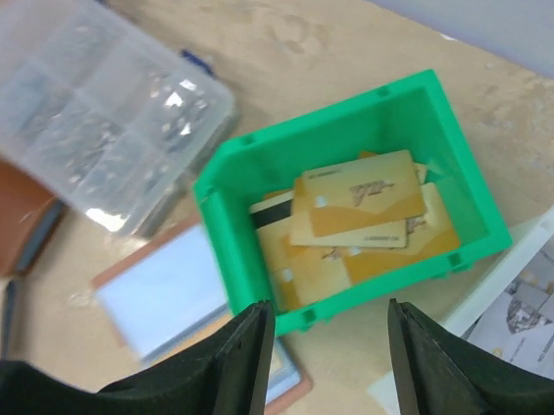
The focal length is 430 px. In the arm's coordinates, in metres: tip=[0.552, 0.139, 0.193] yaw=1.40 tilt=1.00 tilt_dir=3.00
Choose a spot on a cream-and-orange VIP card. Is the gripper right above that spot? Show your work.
Cream-and-orange VIP card: pixel (365, 190)
Going straight down, the gripper lands at: (341, 294)
Gap right in the picture ~ 0.016 m
Gap up in the picture ~ 0.078 m
Picture right, in the arm's axes = (cos(yaw), sin(yaw)) = (cos(1.40), sin(1.40)) = (0.170, 0.985)
Picture up, in the arm's axes = (-sin(yaw), cos(yaw)) = (-0.985, 0.170)
Move = gap right * picture right + gap up * picture up = 0.016 * (0.170, 0.985) + 0.078 * (-0.985, 0.170) = (-0.074, 0.029) m
New position = tip + move = (0.552, 0.139) + (-0.074, 0.029) = (0.478, 0.168) m
Length of the move = sqrt((-0.074)**2 + 0.029**2) = 0.079 m
Lined up (within 0.02 m)? 0.079 >= 0.02, so no
